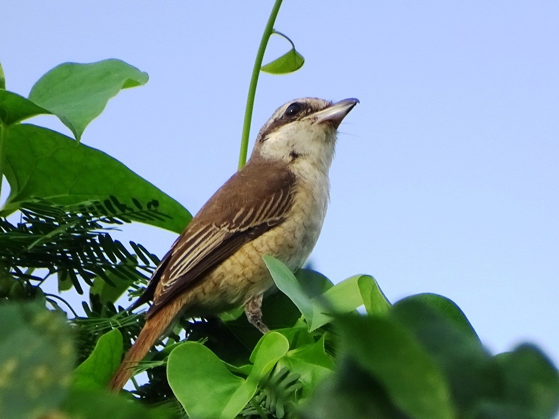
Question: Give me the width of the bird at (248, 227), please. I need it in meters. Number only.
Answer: 0.06

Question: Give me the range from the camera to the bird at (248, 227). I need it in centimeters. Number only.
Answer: 55

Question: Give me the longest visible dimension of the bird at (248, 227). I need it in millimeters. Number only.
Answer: 190

